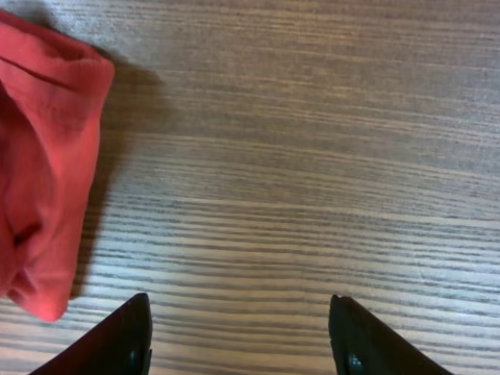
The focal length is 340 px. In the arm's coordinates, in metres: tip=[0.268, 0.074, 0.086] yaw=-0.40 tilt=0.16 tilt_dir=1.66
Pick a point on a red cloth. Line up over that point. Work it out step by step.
Red cloth: at (14, 81)
Where the gripper would land: (262, 200)
Offset right in the image ≈ -0.104 m
Offset up in the image ≈ 0.062 m
Image right, in the arm's axes = (cos(yaw), sin(yaw)) = (cos(-0.40), sin(-0.40)) = (0.921, -0.389)
Image up, in the arm's axes = (-sin(yaw), cos(yaw)) = (0.389, 0.921)
Move = offset right × image right + offset up × image up = -0.104 × (0.921, -0.389) + 0.062 × (0.389, 0.921) = (-0.072, 0.098) m
Goal = tip + move = (0.268, 0.074) + (-0.072, 0.098) = (0.196, 0.172) m
Distance to move = √((-0.072)² + 0.098²) = 0.122 m
Lined up already (within 0.02 m)? 0.122 ≥ 0.02, so no
